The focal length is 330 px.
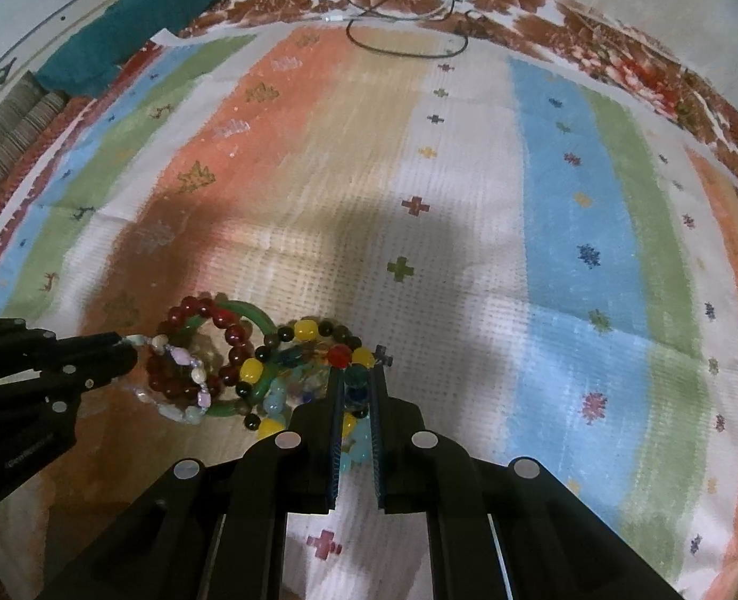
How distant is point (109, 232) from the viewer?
221mm

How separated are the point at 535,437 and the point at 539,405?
1.9cm

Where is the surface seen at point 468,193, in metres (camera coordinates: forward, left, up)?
(0.230, -0.075, 0.080)

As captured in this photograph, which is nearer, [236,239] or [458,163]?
[236,239]

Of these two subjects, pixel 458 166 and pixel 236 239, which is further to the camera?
pixel 458 166

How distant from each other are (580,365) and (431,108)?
10.17 inches

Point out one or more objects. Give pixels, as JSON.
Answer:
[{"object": "multicolour bracelet", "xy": [307, 331]}, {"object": "red bracelet", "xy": [235, 336]}, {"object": "floral spread", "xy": [602, 58]}, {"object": "bangle", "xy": [246, 306]}, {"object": "teal cloth", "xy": [150, 16]}, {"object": "woven mat", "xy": [6, 133]}]

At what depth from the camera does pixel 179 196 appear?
234mm

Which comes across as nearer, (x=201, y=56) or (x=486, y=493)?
(x=486, y=493)

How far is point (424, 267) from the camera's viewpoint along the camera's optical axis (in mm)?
204

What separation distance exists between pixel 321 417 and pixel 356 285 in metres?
0.12

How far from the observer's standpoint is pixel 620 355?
17.6cm

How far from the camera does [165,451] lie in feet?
0.52

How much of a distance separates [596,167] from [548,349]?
8.47 inches

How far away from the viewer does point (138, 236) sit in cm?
21.8

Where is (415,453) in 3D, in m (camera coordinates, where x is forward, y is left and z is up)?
(0.073, -0.011, -0.037)

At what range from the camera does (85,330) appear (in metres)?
0.18

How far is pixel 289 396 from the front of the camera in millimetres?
173
